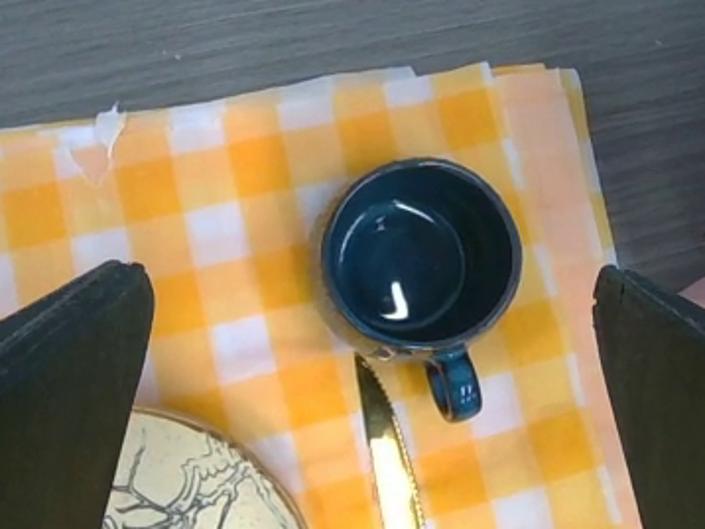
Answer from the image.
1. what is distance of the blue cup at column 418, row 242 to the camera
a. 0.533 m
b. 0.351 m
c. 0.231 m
b
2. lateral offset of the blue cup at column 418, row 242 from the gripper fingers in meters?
right: 0.018 m
